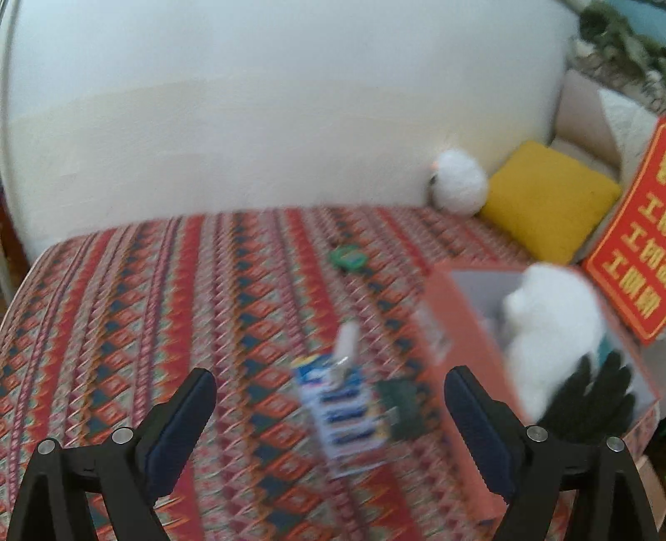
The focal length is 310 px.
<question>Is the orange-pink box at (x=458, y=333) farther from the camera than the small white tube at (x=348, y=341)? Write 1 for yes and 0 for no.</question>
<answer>0</answer>
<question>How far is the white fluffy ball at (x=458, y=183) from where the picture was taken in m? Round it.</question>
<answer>0.73 m</answer>
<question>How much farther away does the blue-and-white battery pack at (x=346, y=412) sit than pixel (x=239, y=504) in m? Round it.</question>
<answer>0.10 m</answer>
